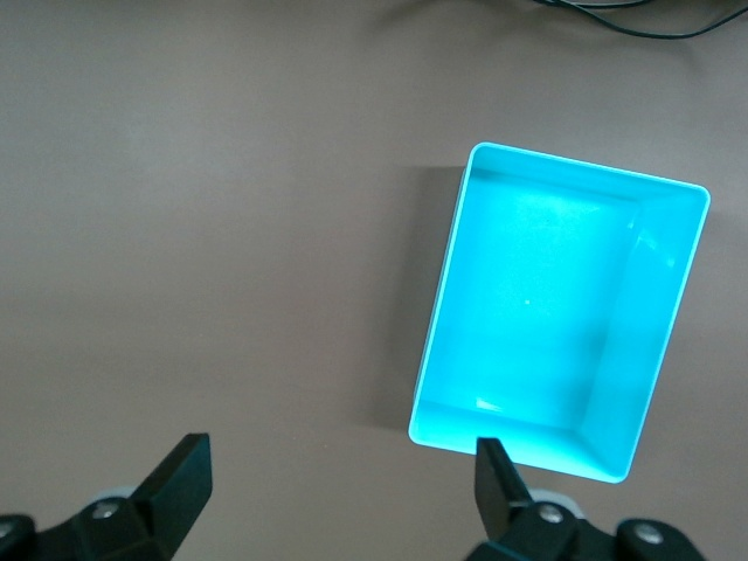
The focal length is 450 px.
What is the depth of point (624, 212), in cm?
54.3
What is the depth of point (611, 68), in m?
0.522
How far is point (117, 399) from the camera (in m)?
0.599
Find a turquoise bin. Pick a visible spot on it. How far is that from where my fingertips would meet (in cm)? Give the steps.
Where the fingertips would meet: pixel (347, 447), depth ≈ 16.4 cm
Turquoise bin: pixel (569, 254), depth ≈ 55.2 cm
Ahead = object depth − fingertip depth = 55.2 − 16.4 = 38.8 cm
Right of the fingertips ≈ 24.7 cm
Down from the fingertips ≈ -9.4 cm
Total distance = √(ahead² + right² + down²) = √(38.8² + 24.7² + (-9.4)²) = 46.9 cm
